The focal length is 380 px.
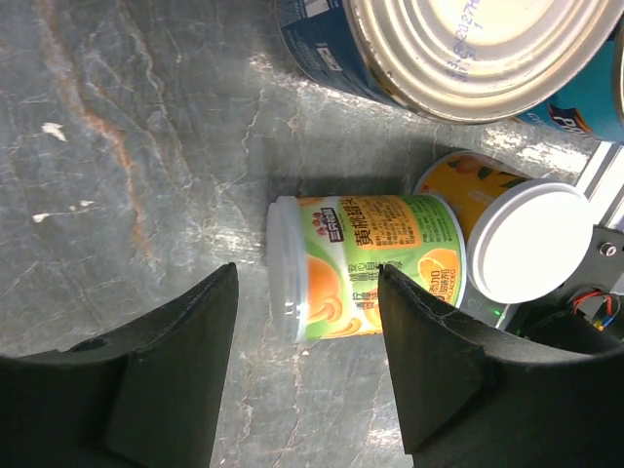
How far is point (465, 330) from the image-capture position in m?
0.09

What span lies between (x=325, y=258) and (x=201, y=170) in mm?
91

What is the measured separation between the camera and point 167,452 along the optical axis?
80 mm

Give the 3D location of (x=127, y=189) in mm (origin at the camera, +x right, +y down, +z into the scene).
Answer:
(-99, -24, 202)

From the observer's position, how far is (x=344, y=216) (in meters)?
0.17

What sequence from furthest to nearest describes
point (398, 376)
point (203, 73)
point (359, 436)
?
point (359, 436), point (203, 73), point (398, 376)

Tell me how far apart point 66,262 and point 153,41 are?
12.8cm

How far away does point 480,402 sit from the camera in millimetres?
62

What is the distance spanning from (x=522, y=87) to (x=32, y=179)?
0.22 metres

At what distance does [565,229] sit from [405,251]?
8.1cm

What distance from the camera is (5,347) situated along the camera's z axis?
0.23 meters

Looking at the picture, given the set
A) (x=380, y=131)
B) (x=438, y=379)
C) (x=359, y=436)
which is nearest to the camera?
(x=438, y=379)

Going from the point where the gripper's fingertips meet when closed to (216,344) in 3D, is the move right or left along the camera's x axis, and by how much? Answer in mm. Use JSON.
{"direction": "left", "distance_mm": 27}

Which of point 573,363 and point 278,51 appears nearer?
point 573,363

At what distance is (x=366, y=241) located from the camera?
0.558 ft

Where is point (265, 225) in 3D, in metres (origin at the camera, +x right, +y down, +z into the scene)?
(-0.028, -0.006, 0.228)

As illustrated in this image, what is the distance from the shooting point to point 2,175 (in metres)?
0.19

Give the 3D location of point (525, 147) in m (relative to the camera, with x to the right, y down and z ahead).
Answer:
(0.138, -0.057, 0.245)

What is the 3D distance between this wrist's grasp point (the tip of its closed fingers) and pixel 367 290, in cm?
3.6

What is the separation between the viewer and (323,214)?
0.565ft

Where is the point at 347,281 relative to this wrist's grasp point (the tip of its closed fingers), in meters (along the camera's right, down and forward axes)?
(0.018, 0.003, 0.018)

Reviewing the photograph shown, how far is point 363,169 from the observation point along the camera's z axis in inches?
8.94

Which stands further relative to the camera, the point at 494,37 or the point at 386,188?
the point at 386,188

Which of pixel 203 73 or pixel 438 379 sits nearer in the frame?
pixel 438 379

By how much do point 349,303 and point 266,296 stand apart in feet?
0.30

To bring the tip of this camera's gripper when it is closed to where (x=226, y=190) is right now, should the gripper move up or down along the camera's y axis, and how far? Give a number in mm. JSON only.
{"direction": "up", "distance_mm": 42}

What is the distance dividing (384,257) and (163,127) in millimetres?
129
